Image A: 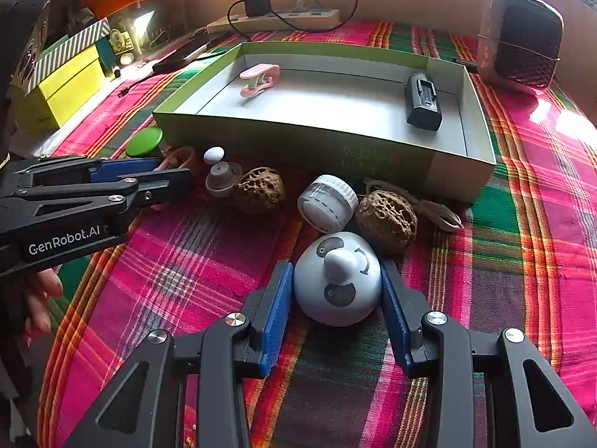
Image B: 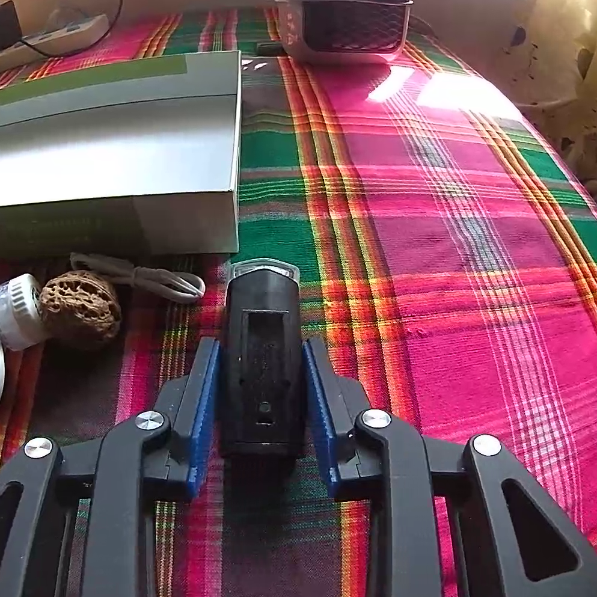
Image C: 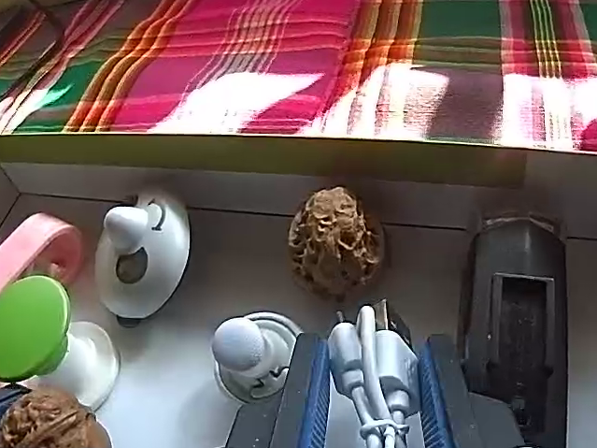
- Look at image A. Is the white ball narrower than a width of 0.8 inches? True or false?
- false
